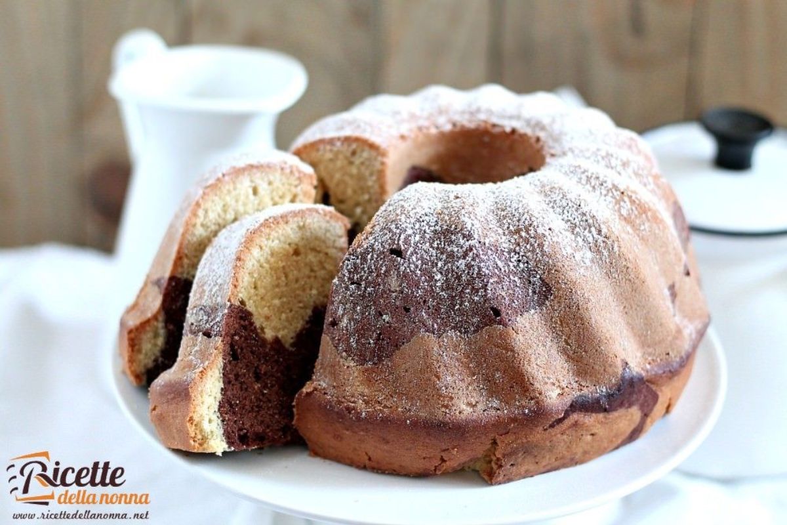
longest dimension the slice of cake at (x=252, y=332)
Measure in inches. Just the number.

5.2

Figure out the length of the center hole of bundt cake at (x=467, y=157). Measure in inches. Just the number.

3.3

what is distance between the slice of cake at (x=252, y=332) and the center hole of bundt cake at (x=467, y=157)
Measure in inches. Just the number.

7.2

